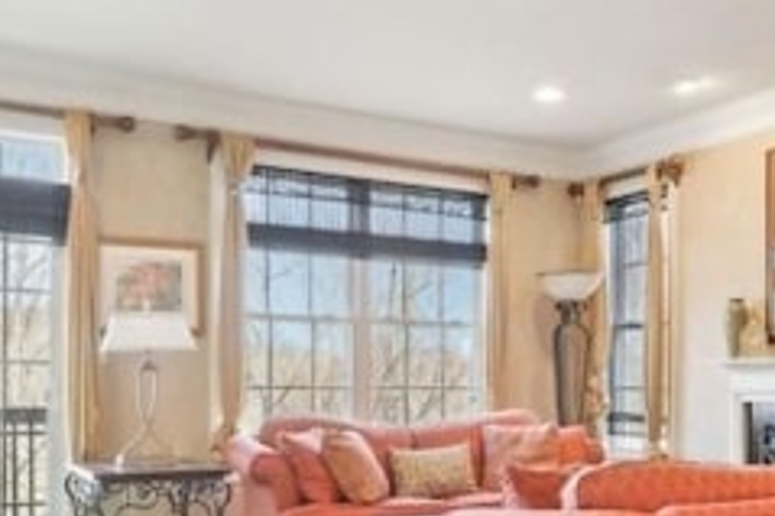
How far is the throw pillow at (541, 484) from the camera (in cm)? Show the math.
Edge pixels: (503, 471), (579, 471)
Physical size ~ 20.8 cm
Size in the image = 579 - 503 = 76 px
Focal length ~ 1010 px
Depth = focal length * physical size / size in the image = 1010 * 20.8 / 76 = 276.4 cm
